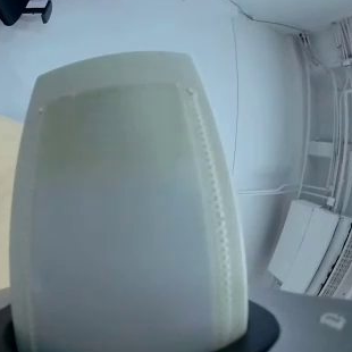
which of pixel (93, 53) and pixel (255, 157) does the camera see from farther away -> My answer is pixel (255, 157).
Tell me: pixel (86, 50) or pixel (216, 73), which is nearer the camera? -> It looks like pixel (86, 50) is nearer.
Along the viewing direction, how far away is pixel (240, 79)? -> 1.54 m.
